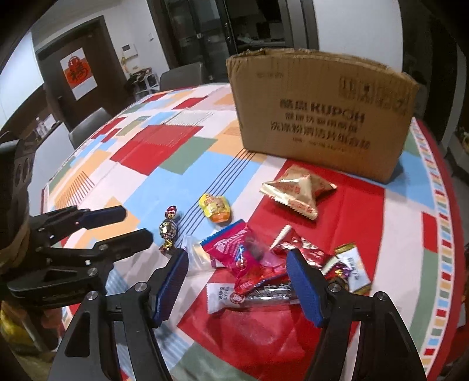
Prompt: Report the depth value at the box @ 337,111.
Response: Somewhere near 0.161 m.

Prompt: Edge to edge, how wide is the candy @ 215,207?
Response: About 0.037 m across.

Prompt: Checking: how far is the candy @ 215,207 from my camera right now?
Response: 0.209 m.

